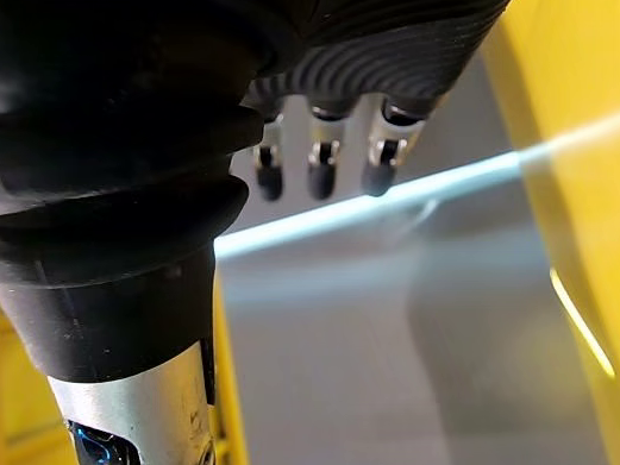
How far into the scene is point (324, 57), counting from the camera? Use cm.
10.5 cm
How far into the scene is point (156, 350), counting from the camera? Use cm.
7.7 cm
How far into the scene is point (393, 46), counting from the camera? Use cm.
10.3 cm
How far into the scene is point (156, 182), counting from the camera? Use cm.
5.9 cm
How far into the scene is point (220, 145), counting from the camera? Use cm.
6.6 cm
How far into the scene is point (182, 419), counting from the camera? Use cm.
9.0 cm
